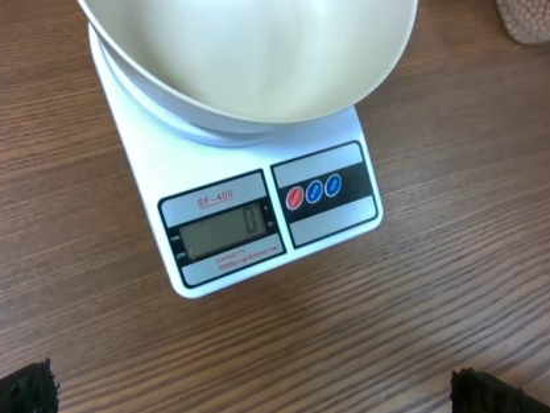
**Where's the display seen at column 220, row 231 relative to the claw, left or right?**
left

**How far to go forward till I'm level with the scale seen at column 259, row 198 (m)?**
0.178 m

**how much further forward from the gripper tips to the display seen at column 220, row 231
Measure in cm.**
16.2 cm

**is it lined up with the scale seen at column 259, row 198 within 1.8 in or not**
yes

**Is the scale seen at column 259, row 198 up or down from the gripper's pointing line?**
down

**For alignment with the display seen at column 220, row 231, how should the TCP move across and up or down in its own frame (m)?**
left by 0.026 m and down by 0.037 m

